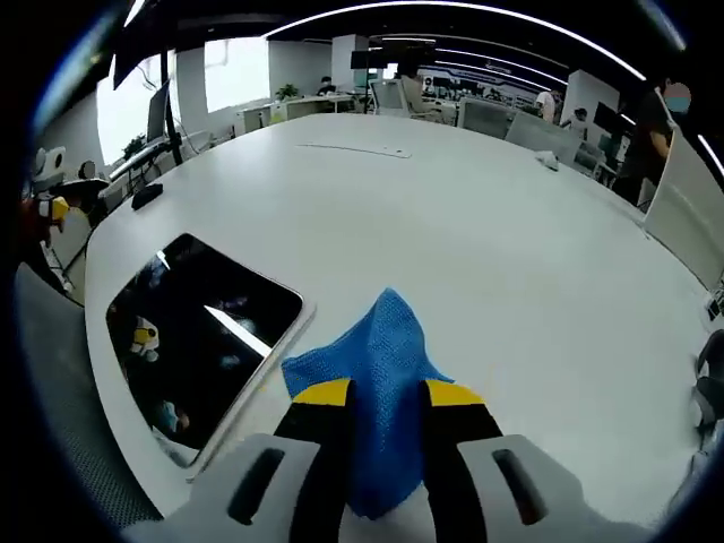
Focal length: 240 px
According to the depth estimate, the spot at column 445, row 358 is 14.2 centimetres from the camera.
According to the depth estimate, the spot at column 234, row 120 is 343.2 centimetres from the camera.
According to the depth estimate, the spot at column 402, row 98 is 166.9 centimetres from the camera.
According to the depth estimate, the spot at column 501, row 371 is 13.2 centimetres from the camera.
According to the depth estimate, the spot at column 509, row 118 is 110.0 centimetres from the camera.
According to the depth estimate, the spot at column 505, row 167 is 46.2 centimetres from the camera.
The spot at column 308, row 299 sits 17.3 centimetres from the camera.
